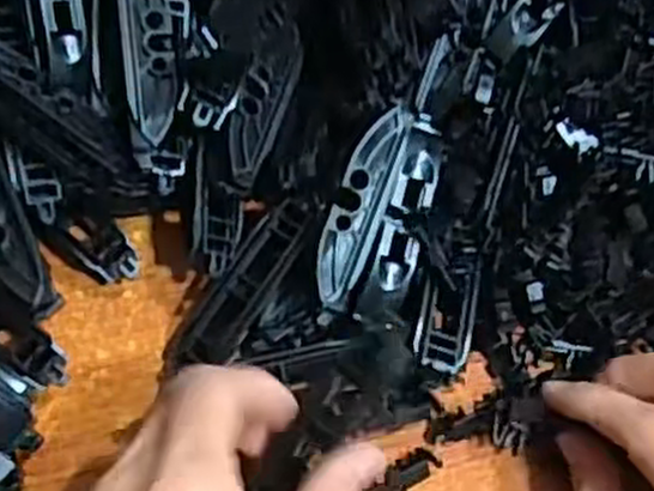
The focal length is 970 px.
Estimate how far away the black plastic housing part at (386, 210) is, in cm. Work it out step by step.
Opposite edges: (398, 106), (346, 313)
Actual span ≈ 7.5 cm
Apparent span = √((398 − 346)² + (313 − 106)²) = 213 px
Depth = focal length × actual span ÷ apparent span = 970 × 7.5 ÷ 213 = 34.2 cm
